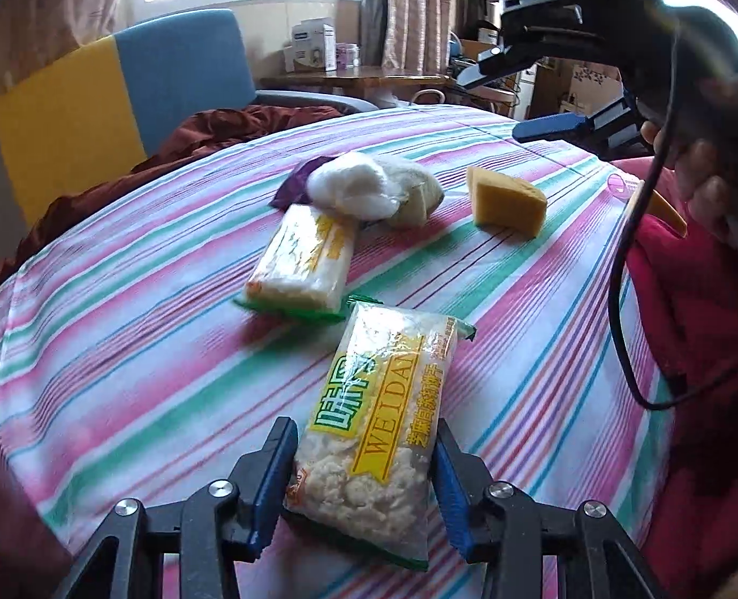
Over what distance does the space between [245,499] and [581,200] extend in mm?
414

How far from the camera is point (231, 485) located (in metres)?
0.07

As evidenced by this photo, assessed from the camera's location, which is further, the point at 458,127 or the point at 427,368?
the point at 458,127

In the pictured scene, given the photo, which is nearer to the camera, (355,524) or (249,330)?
(355,524)

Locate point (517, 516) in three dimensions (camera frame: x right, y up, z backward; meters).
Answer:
(0.036, -0.050, -0.059)

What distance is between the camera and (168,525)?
5.5cm

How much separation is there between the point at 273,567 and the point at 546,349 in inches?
6.45

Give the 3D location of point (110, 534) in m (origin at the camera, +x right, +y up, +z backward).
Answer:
(-0.060, -0.052, -0.043)

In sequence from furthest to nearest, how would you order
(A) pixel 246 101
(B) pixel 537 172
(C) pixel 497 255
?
(A) pixel 246 101
(B) pixel 537 172
(C) pixel 497 255

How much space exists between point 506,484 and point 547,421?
0.235 ft

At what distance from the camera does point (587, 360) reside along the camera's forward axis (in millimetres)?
152

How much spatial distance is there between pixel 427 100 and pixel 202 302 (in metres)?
1.16

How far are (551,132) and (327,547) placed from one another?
266 millimetres

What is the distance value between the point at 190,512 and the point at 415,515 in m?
0.06

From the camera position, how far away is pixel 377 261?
0.21 m

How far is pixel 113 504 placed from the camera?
8.8 cm

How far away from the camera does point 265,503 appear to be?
0.224 ft

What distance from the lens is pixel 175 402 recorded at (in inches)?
5.06

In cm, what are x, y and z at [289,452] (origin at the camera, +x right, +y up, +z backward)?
(-2.6, -4.9, -9.6)

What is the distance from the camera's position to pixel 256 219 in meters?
0.25

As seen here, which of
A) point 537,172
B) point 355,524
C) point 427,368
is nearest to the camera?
point 355,524

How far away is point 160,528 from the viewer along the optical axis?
0.175 feet

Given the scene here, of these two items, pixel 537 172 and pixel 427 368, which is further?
pixel 537 172
